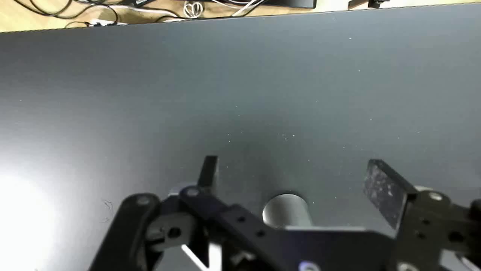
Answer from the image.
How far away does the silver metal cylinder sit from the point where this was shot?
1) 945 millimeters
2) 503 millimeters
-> 2)
